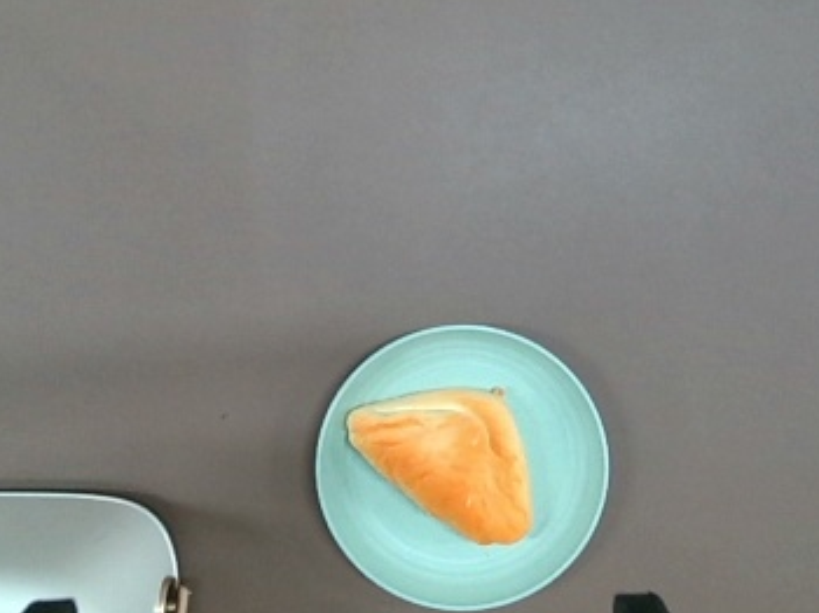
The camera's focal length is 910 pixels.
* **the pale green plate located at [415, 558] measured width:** 7.9 inches
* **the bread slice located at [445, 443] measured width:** 3.6 inches
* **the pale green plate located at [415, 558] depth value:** 25.0 inches
